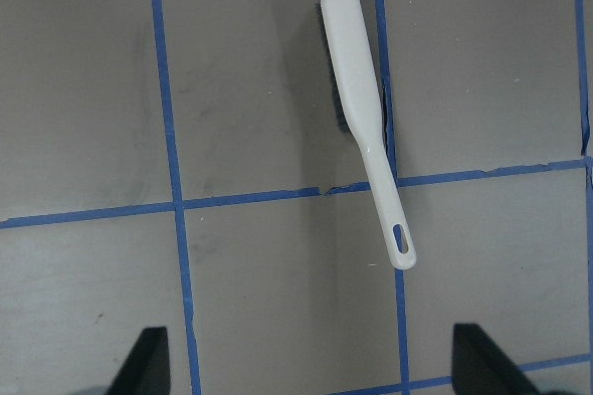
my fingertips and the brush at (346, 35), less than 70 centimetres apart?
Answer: Yes
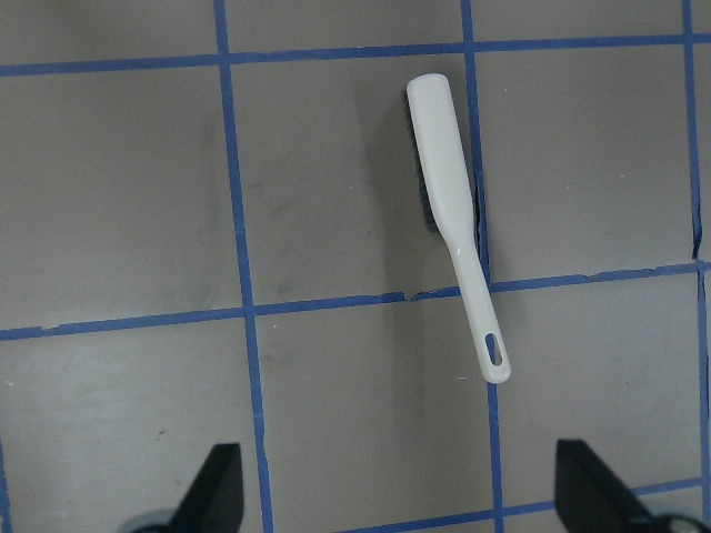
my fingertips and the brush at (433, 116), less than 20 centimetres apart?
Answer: No
